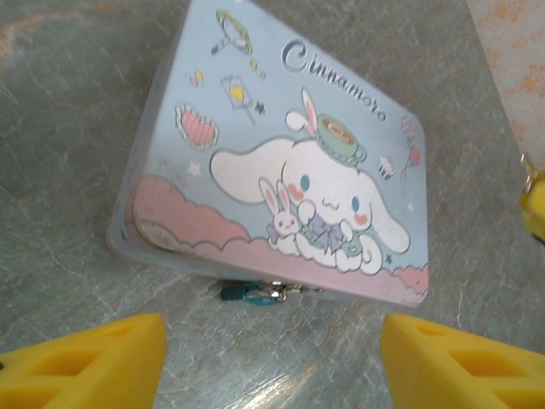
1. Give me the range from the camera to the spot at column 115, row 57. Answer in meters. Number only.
0.20
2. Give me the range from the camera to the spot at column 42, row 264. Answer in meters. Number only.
0.16
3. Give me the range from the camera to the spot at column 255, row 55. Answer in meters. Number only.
0.16
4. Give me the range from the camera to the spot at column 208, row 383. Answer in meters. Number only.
0.19
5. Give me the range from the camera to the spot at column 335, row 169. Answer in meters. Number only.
0.17
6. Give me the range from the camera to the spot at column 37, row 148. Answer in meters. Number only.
0.17
